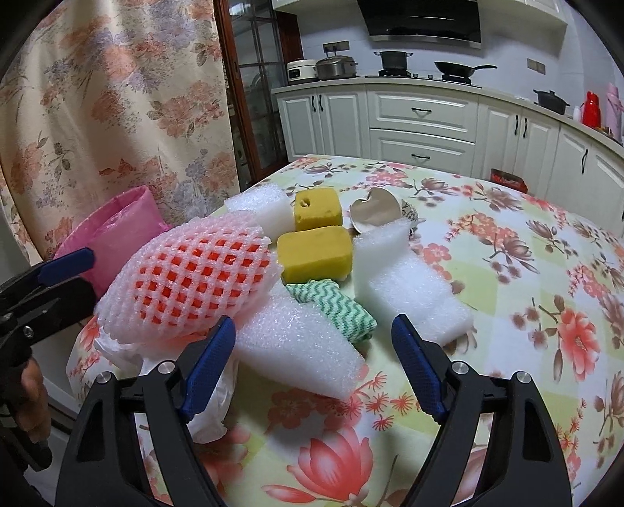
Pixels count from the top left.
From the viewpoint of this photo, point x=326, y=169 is forty-four centimetres away.
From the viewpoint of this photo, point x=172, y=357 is eleven centimetres away.
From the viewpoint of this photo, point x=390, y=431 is twelve centimetres away.
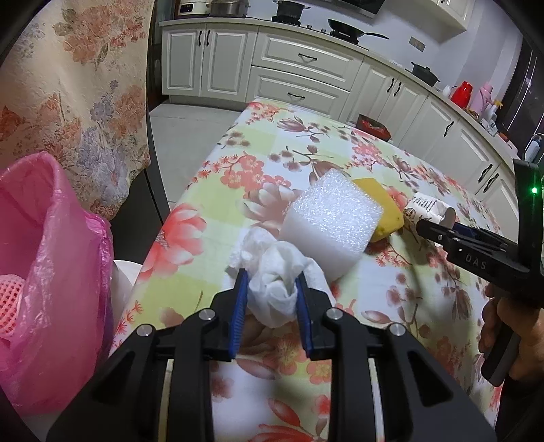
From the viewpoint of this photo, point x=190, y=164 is one hundred eight centimetres away.
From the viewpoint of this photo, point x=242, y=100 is one hundred forty-one centimetres away.
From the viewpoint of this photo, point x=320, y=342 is six centimetres away.
